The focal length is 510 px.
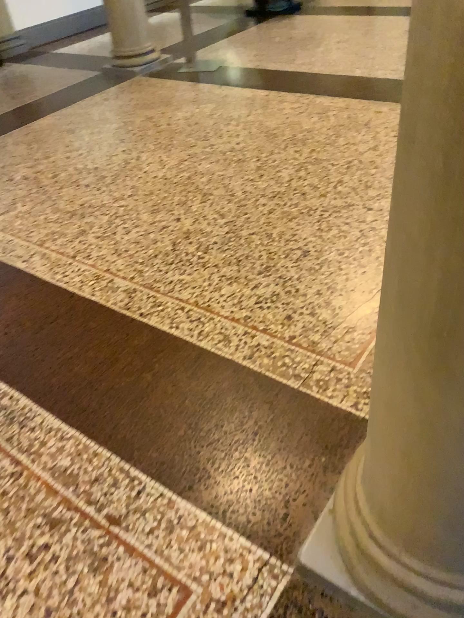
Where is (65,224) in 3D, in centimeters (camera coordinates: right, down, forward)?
(-94, -44, 292)

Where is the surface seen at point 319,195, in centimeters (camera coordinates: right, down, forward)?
(49, -59, 284)

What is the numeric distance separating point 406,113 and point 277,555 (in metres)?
1.14

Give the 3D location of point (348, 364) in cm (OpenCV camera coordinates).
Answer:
(42, 22, 184)

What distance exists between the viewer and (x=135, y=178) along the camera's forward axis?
3273mm

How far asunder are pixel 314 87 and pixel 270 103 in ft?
1.79

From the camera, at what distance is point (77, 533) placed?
1.45 meters

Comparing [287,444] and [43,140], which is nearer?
[287,444]

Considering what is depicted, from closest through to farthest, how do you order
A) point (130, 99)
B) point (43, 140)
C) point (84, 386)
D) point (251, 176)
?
point (84, 386) → point (251, 176) → point (43, 140) → point (130, 99)

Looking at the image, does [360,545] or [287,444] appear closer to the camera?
[360,545]

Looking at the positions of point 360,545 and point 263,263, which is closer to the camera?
point 360,545

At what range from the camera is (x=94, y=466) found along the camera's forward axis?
5.32 ft

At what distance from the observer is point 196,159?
11.2 ft

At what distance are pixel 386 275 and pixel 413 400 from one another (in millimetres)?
213

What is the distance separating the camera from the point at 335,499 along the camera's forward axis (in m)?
1.28

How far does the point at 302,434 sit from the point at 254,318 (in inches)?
23.6

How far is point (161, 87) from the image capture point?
497 centimetres

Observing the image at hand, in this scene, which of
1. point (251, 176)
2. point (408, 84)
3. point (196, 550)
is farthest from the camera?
point (251, 176)

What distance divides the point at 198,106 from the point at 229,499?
3629 millimetres

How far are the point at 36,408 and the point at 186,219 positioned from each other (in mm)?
1343

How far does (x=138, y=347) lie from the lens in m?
2.04

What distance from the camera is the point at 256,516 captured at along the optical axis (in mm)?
1425

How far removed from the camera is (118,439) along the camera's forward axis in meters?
1.70
